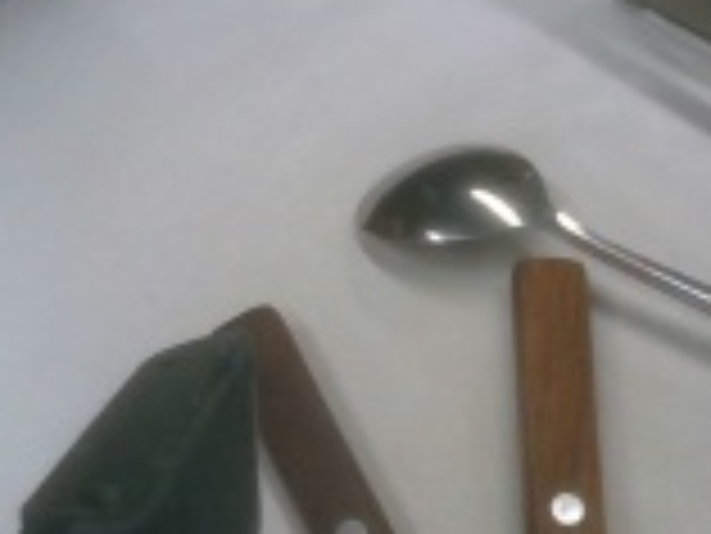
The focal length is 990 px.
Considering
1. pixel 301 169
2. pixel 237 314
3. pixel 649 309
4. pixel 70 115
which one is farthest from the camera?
pixel 70 115

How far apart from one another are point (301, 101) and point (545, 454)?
0.444 ft

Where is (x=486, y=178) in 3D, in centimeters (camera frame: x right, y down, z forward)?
(3.1, -2.0, 23.0)

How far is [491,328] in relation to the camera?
0.706 feet

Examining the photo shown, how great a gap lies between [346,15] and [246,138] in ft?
0.182

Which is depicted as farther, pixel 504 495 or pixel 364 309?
pixel 364 309

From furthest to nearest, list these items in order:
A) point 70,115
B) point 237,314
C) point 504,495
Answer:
point 70,115 > point 237,314 > point 504,495

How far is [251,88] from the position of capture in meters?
0.285

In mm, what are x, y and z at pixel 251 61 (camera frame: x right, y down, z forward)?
(-29, -59, 293)

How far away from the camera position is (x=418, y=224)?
0.760 ft

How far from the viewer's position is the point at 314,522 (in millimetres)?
182

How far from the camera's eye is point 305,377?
0.204 meters

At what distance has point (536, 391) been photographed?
189mm

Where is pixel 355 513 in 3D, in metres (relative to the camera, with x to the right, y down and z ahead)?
(0.000, 0.046, 0.181)

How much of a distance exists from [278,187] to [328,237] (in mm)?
23

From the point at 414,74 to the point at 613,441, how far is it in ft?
0.415

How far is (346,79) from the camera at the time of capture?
0.919ft

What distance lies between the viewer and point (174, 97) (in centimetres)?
28.9

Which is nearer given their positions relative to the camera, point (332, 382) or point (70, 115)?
point (332, 382)

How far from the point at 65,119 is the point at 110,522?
0.788ft

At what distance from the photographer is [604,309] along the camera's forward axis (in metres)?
0.212

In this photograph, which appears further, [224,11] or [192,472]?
[224,11]
